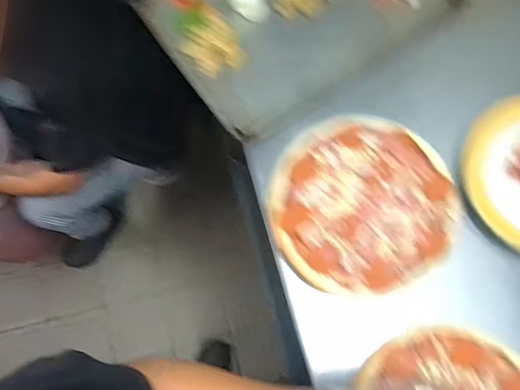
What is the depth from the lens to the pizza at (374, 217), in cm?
55.8
